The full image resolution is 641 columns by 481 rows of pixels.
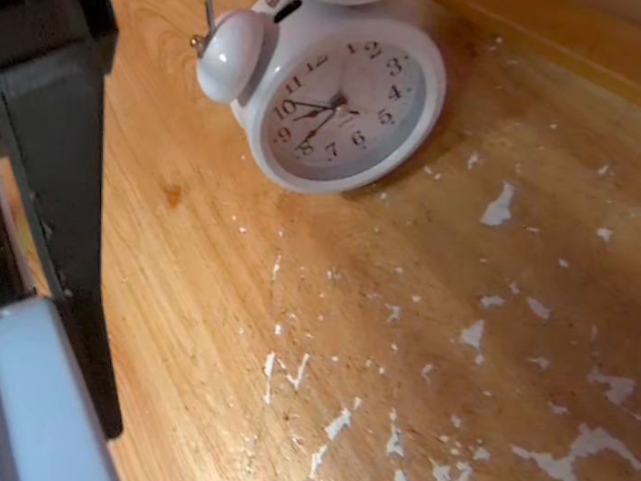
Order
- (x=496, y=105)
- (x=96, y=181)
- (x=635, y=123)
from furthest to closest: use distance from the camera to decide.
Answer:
(x=496, y=105), (x=635, y=123), (x=96, y=181)

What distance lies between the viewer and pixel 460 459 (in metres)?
0.257

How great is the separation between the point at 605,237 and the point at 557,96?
0.212ft

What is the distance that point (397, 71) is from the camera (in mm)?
273

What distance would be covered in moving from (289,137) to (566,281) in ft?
0.386

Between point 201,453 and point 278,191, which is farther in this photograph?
point 278,191

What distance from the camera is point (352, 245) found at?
0.313 metres

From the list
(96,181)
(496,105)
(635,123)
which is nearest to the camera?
(96,181)

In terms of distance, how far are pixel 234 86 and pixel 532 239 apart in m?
0.132

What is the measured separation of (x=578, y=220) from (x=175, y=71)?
0.844 ft

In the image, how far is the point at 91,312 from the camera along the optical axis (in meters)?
0.128

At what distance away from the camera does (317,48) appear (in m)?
0.254

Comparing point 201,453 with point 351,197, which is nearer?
point 201,453

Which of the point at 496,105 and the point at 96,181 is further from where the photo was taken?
the point at 496,105

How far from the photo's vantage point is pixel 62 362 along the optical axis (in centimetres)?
9.2

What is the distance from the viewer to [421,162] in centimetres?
31.8

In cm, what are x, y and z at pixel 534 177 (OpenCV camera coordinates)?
(8.1, -2.3, 29.6)

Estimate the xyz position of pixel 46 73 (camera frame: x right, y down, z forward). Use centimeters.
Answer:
(-5.1, -3.0, 11.0)

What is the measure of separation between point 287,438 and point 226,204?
5.15 inches

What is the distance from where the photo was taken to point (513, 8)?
30.3cm

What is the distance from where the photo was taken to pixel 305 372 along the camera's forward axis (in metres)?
0.293

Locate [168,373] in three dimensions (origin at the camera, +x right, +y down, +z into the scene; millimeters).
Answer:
(-81, 66, 320)
